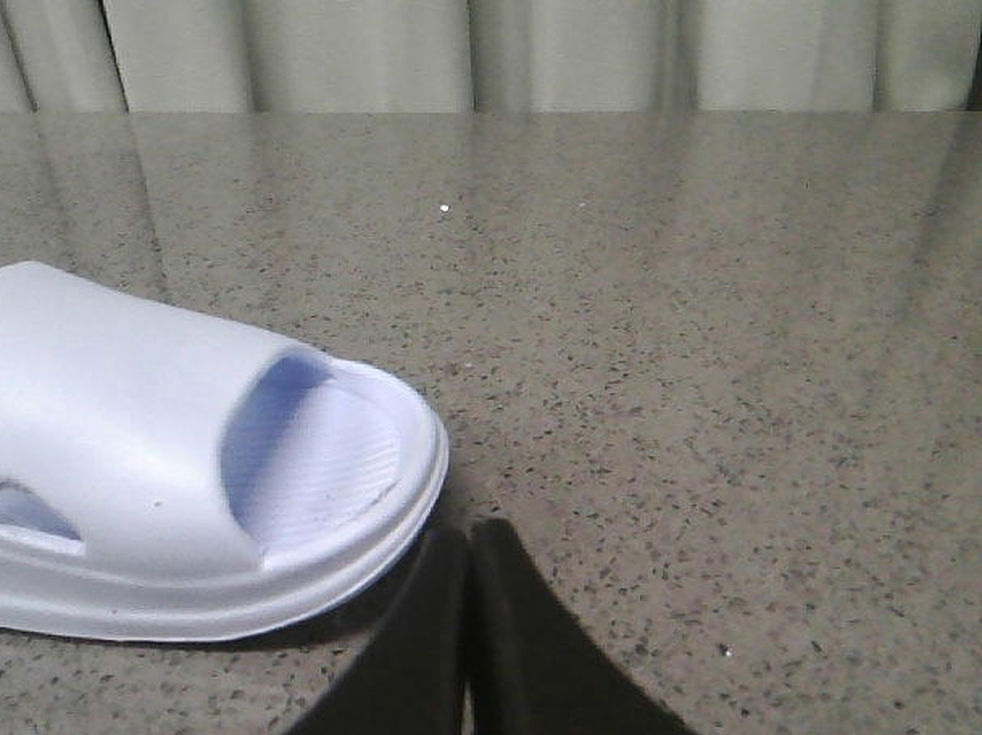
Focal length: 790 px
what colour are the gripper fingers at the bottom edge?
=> black or dark grey
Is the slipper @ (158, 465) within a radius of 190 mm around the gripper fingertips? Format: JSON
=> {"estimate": true}
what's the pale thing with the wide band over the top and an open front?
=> a slide slipper
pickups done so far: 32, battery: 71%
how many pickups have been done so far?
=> 32 pickups have been done so far.
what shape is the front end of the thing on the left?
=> it's rounded, like a smooth curve.
